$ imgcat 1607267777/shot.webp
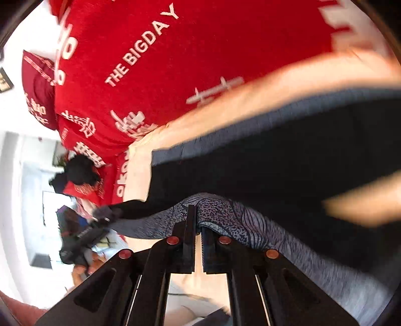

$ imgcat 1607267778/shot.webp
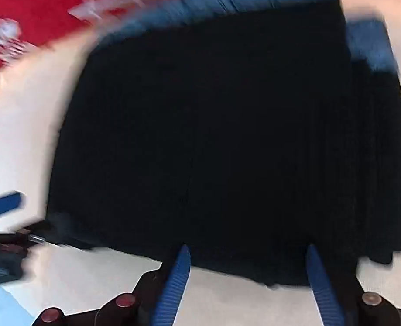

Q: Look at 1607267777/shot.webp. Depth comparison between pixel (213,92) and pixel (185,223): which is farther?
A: pixel (213,92)
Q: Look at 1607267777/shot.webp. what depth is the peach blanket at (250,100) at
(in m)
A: 0.294 metres
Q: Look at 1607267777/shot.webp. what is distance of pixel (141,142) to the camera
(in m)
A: 0.606 metres
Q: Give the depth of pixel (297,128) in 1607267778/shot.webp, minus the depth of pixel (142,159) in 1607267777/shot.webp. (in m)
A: -0.456 metres
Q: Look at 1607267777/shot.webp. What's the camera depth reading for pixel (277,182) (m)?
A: 0.253 metres
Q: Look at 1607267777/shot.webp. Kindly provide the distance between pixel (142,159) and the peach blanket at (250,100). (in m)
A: 0.468 metres
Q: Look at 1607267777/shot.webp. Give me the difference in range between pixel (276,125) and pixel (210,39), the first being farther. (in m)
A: 0.072 metres
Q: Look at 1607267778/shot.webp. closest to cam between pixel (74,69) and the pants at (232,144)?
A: the pants at (232,144)
